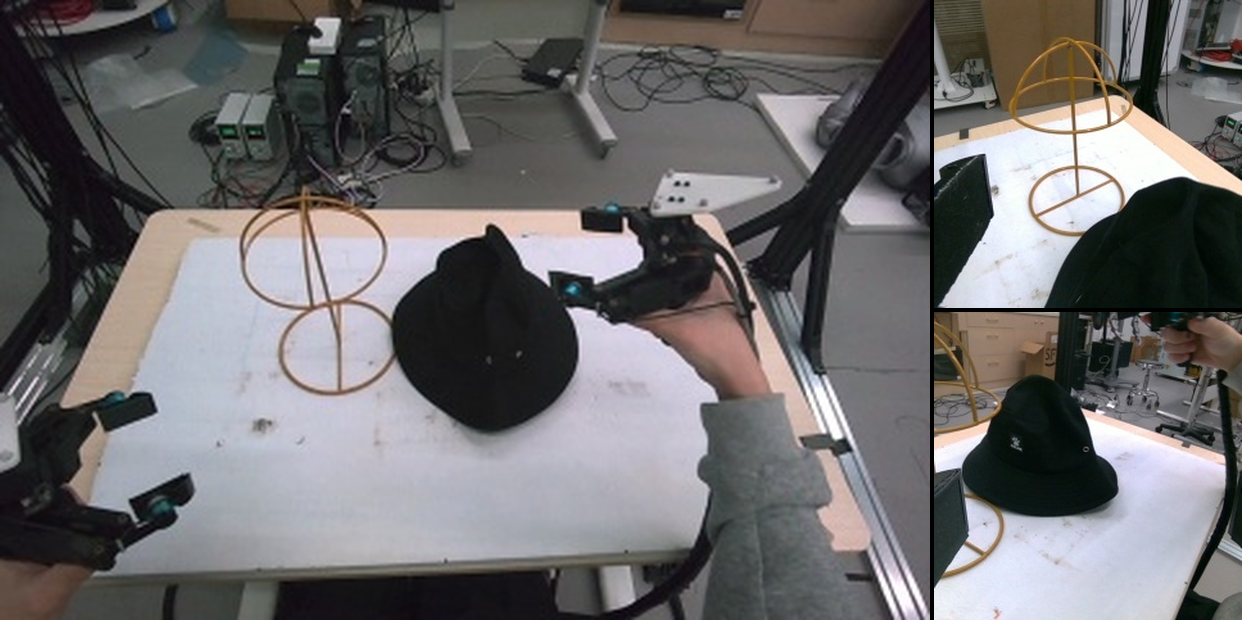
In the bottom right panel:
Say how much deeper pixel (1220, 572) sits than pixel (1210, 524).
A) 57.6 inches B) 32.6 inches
B)
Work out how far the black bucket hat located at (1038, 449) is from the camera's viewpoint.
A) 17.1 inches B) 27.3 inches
A)
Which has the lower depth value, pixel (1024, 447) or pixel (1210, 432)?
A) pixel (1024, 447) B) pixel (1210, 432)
A)
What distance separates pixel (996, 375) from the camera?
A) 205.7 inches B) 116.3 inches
B)
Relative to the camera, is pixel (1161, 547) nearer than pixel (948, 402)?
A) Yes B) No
A)
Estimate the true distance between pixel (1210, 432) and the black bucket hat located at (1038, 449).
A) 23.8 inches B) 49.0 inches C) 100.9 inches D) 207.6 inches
C)
